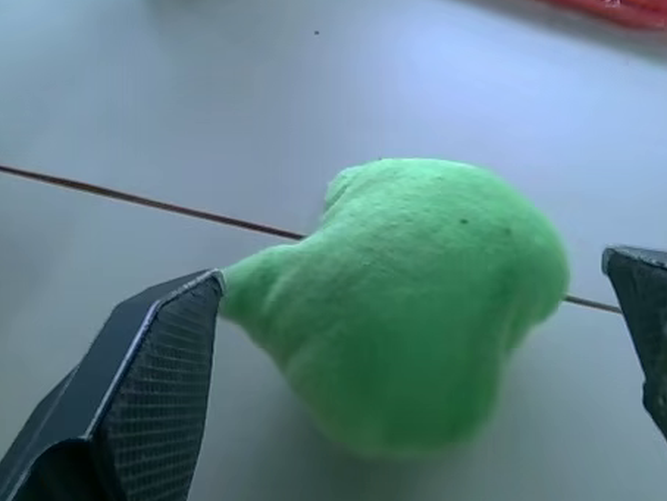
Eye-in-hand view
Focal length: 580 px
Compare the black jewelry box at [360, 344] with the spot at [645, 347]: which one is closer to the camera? not in this picture
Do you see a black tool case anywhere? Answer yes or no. no
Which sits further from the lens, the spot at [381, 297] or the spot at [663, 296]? the spot at [381, 297]
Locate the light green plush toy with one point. [412, 296]
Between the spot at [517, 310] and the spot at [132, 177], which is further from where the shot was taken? the spot at [132, 177]
